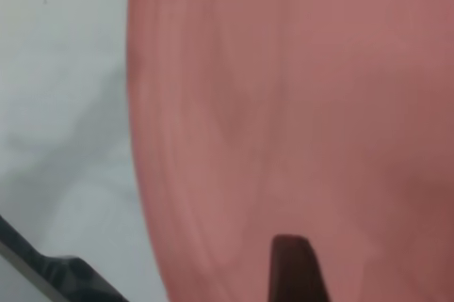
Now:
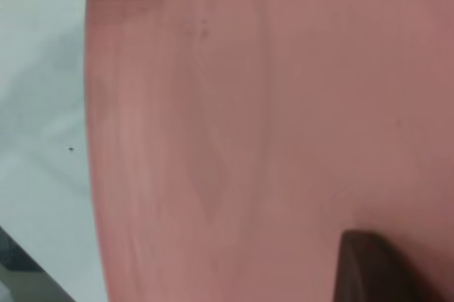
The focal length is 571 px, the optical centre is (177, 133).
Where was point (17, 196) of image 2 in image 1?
[100, 239]
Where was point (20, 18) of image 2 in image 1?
[94, 75]
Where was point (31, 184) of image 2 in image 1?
[112, 228]
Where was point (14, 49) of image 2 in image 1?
[90, 103]
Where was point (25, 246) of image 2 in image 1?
[110, 286]
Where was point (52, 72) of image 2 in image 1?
[127, 123]
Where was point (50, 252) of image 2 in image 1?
[134, 292]
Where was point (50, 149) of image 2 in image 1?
[129, 194]
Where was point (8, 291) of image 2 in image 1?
out of view
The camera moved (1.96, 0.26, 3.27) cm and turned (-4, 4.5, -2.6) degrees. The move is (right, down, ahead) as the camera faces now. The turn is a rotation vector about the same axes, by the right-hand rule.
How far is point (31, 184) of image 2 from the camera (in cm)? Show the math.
Match in image 1: (112, 228)
Lens distortion: small
With the camera's turn undone = (112, 228) rotated by (4, -4.5, 2.6) degrees = (63, 184)
Shift in x = 63 − 31 = 32 px
Pixels from centre = 63 − 177 = -114 px
Depth = (focal length × move right − pixels from centre × move ahead) ÷ shift = (571 × 1.96 − (-114) × 3.27) ÷ 32 = (1119.16 − (-372.78)) ÷ 32 = 1491.94 ÷ 32 = 46.6 cm
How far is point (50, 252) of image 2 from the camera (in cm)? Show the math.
Match in image 1: (134, 292)
Lens distortion: small
With the camera's turn undone = (134, 292) rotated by (4, -4.5, 2.6) degrees = (83, 248)
Shift in x = 83 − 50 = 33 px
Pixels from centre = 83 − 177 = -94 px
Depth = (focal length × move right − pixels from centre × move ahead) ÷ shift = (571 × 1.96 − (-94) × 3.27) ÷ 33 = (1119.16 − (-307.38)) ÷ 33 = 1426.54 ÷ 33 = 43.2 cm
